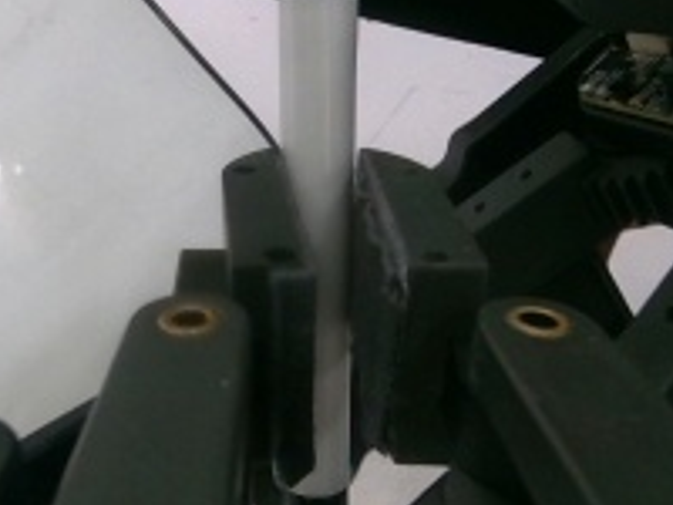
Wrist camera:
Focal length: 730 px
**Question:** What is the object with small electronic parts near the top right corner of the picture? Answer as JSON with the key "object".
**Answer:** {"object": "circuit board"}

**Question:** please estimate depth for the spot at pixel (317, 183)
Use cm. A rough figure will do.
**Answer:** 11 centimetres

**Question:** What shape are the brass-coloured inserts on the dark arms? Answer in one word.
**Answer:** Round

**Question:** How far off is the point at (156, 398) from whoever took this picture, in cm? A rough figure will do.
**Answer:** 7 centimetres

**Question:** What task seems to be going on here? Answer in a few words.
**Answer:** Gripping a white rod

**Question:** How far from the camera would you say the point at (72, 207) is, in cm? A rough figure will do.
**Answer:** 21 centimetres

